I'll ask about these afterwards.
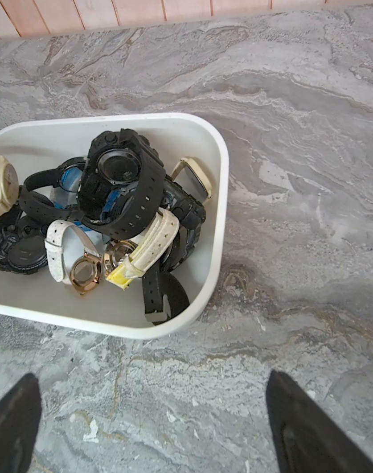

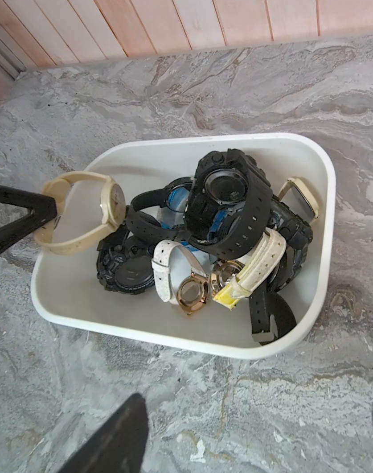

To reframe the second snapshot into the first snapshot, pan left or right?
right
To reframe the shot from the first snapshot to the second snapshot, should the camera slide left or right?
left
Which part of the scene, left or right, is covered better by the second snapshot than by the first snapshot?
left
